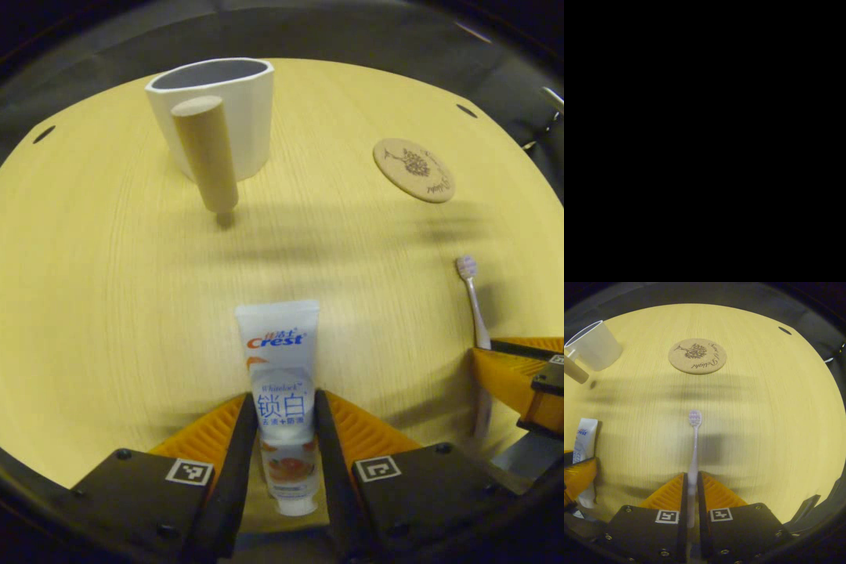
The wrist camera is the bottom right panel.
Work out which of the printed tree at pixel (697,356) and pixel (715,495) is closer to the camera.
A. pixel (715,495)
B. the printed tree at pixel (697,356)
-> A.
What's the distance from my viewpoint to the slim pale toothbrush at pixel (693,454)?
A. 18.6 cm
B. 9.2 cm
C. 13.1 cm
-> C.
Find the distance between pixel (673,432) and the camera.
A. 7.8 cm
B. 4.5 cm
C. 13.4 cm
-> C.
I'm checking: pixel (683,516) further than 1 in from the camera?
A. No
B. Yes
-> B.
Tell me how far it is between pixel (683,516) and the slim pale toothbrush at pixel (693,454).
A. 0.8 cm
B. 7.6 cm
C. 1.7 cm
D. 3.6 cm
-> B.
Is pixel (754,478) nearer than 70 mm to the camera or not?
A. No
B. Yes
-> A.
